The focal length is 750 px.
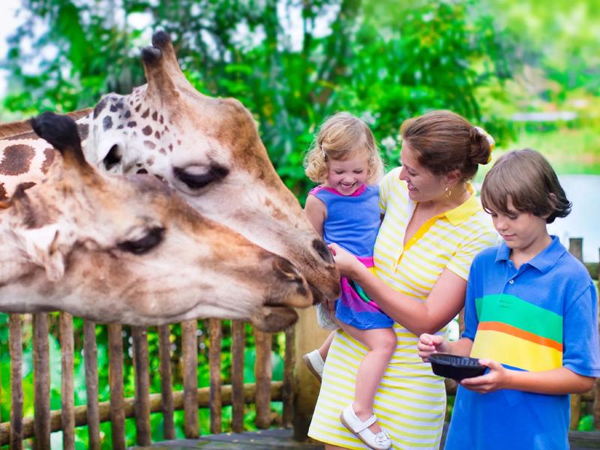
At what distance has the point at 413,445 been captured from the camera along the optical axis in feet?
8.21

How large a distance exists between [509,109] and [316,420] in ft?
24.3

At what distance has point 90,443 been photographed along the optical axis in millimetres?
4699

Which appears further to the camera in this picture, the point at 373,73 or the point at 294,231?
the point at 373,73

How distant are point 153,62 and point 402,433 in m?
1.43

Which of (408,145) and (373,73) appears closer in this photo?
(408,145)

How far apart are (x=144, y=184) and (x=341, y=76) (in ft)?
19.1

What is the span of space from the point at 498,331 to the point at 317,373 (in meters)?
0.97

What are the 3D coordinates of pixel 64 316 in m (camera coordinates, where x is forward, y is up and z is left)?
(4.41, -0.54, 1.38)

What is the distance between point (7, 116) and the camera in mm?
10625

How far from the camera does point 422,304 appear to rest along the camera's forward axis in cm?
239

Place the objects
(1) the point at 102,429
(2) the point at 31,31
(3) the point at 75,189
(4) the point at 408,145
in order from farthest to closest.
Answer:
(2) the point at 31,31 > (1) the point at 102,429 > (4) the point at 408,145 > (3) the point at 75,189

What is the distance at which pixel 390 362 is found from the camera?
2541 millimetres

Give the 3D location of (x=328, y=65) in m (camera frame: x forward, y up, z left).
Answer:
(7.66, 1.62, -0.29)

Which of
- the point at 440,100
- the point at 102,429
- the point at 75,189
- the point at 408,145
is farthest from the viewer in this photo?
the point at 440,100

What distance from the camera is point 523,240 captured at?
221 centimetres

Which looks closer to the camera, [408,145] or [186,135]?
[186,135]

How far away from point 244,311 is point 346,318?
30.3 inches

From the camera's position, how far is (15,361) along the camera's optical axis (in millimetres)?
4422

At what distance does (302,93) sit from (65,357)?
3.80 meters

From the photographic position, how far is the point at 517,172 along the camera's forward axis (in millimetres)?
2184

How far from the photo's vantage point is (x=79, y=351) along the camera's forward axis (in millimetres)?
6297

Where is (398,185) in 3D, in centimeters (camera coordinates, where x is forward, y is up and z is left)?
(267, 14, -35)
